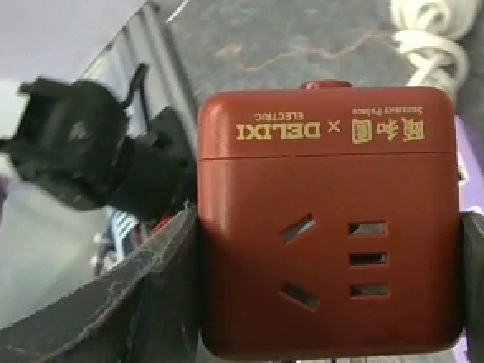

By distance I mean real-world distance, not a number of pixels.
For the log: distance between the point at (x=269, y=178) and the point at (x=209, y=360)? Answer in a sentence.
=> I'd say 37.3 cm.
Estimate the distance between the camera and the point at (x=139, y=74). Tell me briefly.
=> 71.6 cm.
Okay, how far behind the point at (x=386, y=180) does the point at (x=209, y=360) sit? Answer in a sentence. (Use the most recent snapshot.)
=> I'd say 35.2 cm.
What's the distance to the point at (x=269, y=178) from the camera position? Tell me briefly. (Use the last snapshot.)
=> 13.4 cm or so.
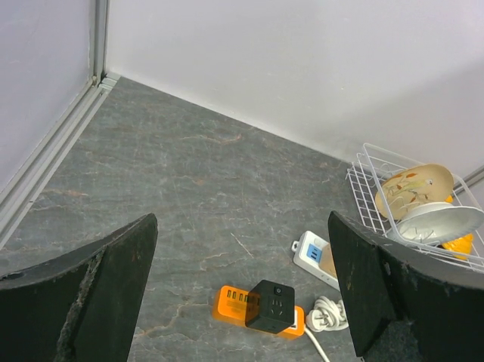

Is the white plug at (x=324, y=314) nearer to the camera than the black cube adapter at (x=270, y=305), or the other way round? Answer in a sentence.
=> It looks like the black cube adapter is nearer.
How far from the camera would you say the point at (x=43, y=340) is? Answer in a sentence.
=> The camera is 6.7 cm from the point at (x=43, y=340).
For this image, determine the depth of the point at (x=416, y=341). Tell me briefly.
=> 7.4 cm, roughly.
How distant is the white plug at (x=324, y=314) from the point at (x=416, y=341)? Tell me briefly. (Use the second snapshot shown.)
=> About 51.0 cm, straight-line.
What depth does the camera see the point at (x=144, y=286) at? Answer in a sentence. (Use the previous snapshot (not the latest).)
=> The camera is 10.6 cm from the point at (x=144, y=286).
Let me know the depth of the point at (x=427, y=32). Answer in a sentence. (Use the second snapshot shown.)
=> The point at (x=427, y=32) sits about 66.7 cm away.
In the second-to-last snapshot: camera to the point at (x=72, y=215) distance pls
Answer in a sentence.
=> It's about 72.4 cm away.
